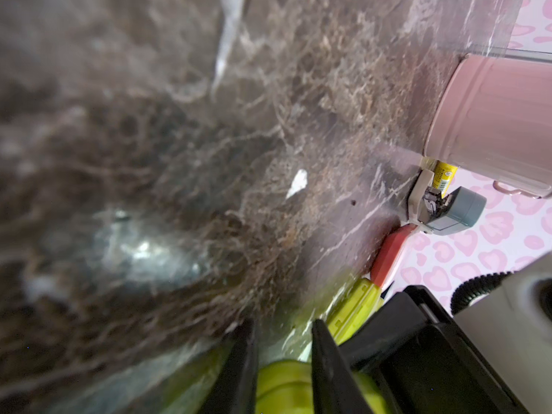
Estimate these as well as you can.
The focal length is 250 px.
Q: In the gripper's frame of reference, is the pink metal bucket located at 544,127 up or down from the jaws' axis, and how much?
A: The up/down move of the end effector in its own frame that lines it up with the pink metal bucket located at 544,127 is 48 millimetres up.
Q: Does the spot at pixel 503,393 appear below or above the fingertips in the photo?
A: In the photo, the spot at pixel 503,393 is below the fingertips.
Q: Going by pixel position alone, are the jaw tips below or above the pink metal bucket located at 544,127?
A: In the frame, the jaw tips are below the pink metal bucket located at 544,127.
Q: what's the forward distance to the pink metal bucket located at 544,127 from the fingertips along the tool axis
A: Only counting the approach direction, the pink metal bucket located at 544,127 is forward of the fingertip plane by 110 millimetres.
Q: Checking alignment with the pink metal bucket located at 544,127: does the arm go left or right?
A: From the hand's current position, the pink metal bucket located at 544,127 is to the right.
